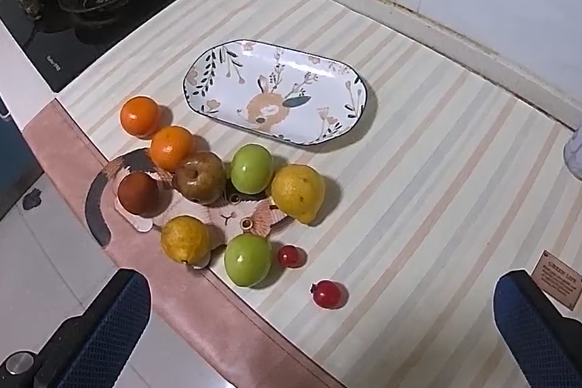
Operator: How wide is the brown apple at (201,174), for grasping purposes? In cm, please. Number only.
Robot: 6
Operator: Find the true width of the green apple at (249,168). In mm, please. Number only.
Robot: 52
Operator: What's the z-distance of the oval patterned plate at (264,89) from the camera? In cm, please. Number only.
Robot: 62
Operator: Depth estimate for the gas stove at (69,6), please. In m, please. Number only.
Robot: 0.75
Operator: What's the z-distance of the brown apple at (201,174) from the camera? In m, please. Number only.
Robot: 0.49
